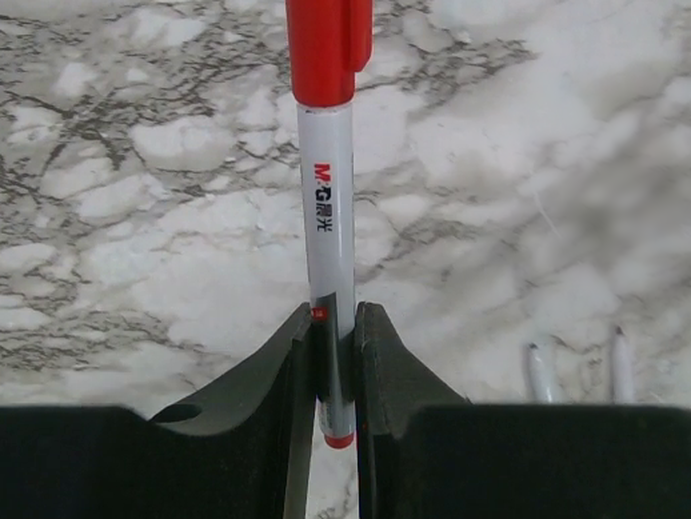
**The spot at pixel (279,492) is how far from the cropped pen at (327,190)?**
approximately 5.2cm

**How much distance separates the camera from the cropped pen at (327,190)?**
approximately 9.8cm

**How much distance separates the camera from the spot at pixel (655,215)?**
approximately 25.0cm

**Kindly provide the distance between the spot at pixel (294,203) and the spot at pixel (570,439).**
approximately 19.3cm

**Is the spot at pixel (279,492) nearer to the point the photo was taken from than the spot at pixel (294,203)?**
yes

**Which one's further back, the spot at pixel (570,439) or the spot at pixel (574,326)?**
the spot at pixel (574,326)

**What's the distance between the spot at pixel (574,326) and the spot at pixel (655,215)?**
approximately 7.1cm

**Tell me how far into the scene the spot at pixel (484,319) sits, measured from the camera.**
approximately 23.2cm

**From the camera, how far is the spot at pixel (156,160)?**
approximately 21.1cm

